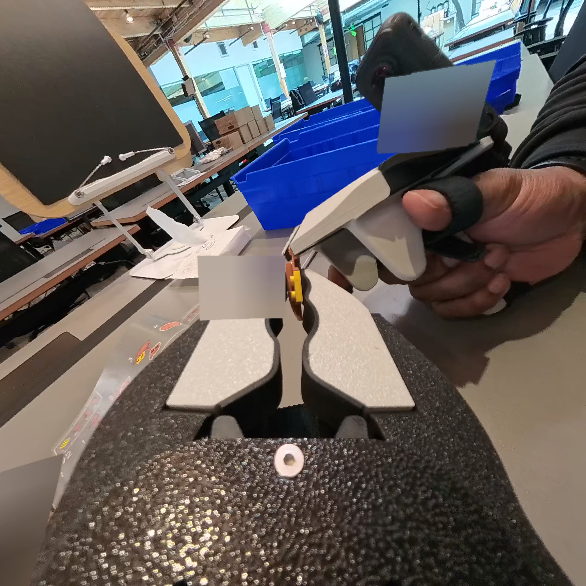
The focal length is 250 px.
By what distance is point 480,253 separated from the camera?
0.136 meters

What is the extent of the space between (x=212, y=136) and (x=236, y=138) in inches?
16.51

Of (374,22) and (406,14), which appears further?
(374,22)

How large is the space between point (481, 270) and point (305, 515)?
16.2 cm

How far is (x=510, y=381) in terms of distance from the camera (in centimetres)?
15.0

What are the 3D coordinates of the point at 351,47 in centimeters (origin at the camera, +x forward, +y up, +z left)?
(490.7, 490.6, -116.6)

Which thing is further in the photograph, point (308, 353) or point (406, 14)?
point (406, 14)

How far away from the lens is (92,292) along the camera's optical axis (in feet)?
5.966

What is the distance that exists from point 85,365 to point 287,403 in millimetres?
296

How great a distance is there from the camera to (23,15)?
0.387m

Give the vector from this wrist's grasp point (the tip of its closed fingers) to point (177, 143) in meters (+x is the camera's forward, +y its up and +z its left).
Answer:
(0.391, 0.314, 0.249)

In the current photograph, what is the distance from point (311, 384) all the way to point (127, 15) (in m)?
8.108

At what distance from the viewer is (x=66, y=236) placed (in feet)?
11.367

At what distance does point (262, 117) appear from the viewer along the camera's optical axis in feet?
8.680

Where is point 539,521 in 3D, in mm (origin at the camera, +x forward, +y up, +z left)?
(108, -100, -108)

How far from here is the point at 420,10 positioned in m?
3.771

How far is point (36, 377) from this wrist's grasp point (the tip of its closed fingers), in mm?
418

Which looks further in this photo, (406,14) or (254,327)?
(406,14)

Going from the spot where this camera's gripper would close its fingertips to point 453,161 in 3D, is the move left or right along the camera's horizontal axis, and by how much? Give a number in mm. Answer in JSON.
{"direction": "right", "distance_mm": 85}

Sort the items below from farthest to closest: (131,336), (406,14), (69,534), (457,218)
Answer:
(131,336) → (406,14) → (457,218) → (69,534)

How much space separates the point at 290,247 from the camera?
12.7cm

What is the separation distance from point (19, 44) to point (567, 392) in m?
0.767

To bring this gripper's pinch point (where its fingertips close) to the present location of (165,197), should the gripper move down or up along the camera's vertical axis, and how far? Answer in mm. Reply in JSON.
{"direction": "up", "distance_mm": 636}

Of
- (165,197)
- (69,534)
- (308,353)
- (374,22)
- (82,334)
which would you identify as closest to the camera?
(69,534)

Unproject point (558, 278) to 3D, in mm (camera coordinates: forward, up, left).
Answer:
(189, 11, -204)

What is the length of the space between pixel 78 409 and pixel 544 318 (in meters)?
0.423

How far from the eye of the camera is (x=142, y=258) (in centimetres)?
205.2
